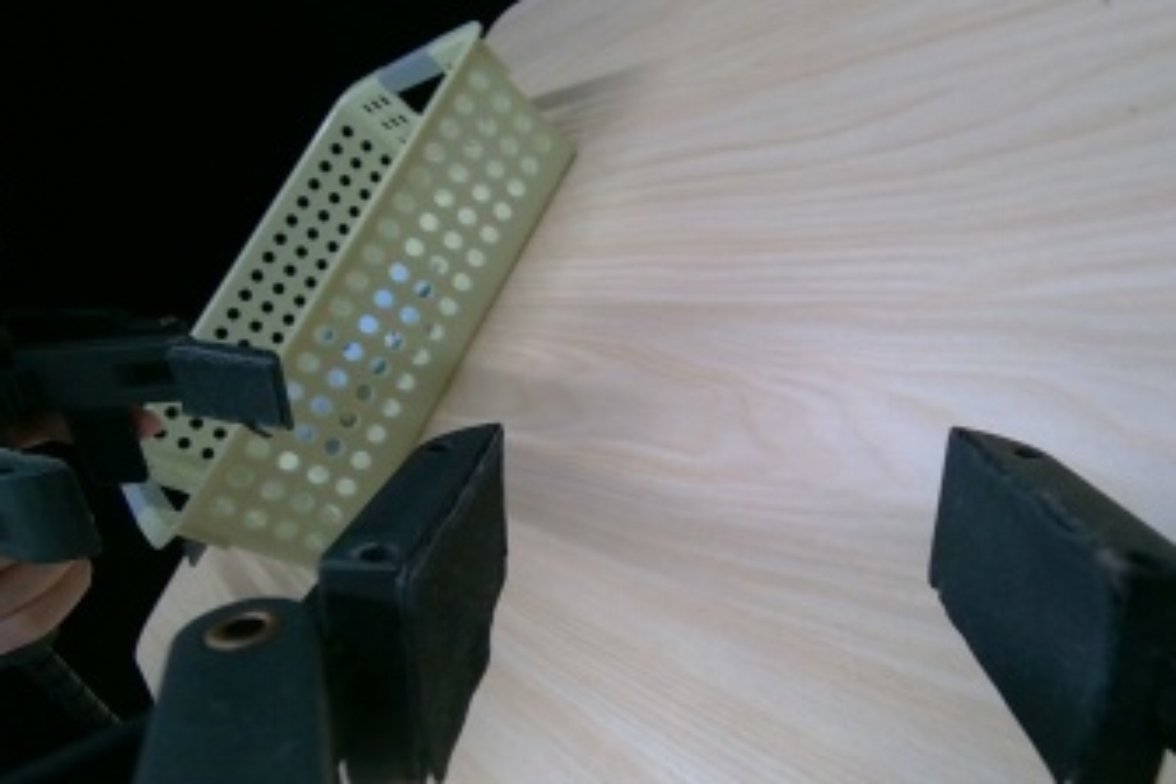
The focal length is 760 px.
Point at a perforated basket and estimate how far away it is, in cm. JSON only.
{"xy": [372, 267], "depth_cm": 36.6}
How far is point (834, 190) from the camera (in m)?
0.274
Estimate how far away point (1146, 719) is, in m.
0.068
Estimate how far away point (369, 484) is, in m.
0.383
